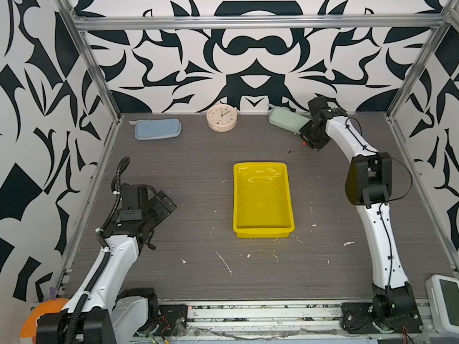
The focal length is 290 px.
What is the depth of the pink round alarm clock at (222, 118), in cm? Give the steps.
True size ≈ 12.5 cm
Edges: (206, 118), (237, 118)
Size in the image = 237 - 206 = 31 px
Distance from the camera = focal length · true size / size in the image = 290 · 12.5 / 31 = 116.9 cm
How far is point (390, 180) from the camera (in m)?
0.708
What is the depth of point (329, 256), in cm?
86.0
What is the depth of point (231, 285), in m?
0.817
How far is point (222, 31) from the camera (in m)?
1.004
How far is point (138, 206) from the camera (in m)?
0.681
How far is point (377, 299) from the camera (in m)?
0.678
